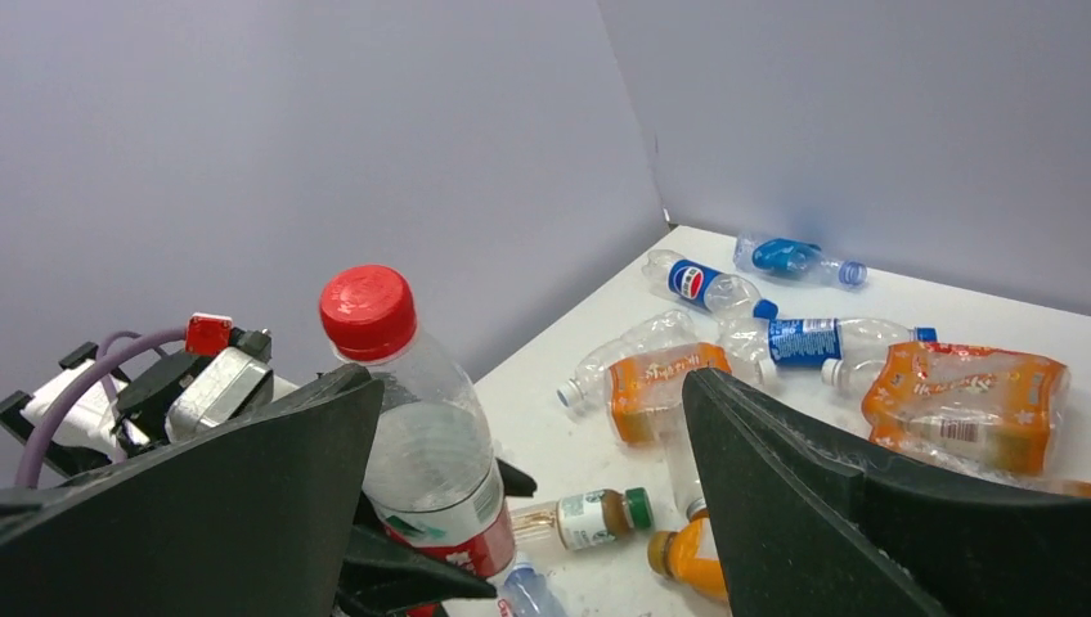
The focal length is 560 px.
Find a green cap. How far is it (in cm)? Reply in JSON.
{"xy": [638, 507], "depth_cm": 56.0}
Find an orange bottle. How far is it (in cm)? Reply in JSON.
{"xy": [683, 559], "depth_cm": 48.6}
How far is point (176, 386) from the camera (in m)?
0.294
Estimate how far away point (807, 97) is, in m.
0.701
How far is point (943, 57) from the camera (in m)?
0.554
